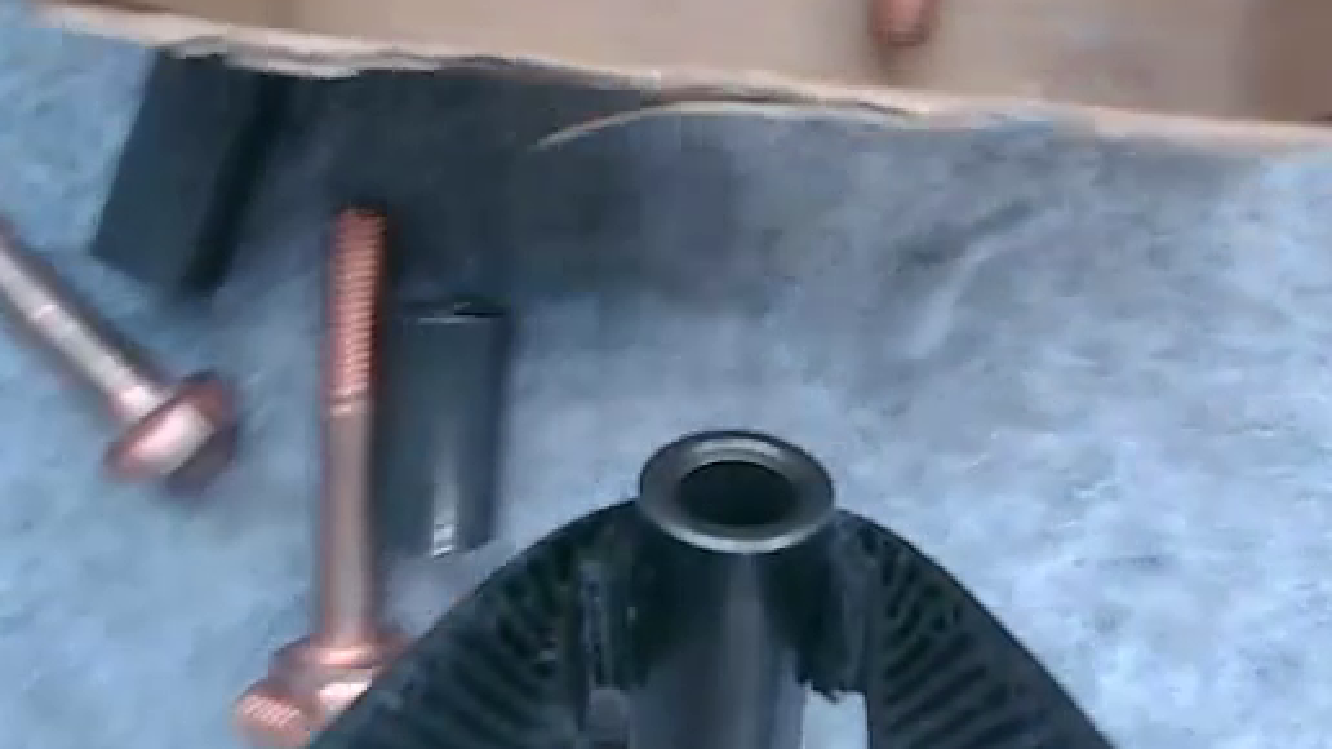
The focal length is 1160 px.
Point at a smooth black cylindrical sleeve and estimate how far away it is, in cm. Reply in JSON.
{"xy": [726, 587], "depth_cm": 10.6}
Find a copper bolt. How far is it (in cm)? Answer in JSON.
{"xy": [176, 440], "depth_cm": 16.7}
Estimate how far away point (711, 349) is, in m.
0.175
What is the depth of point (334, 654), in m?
0.170
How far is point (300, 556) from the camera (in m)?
0.183
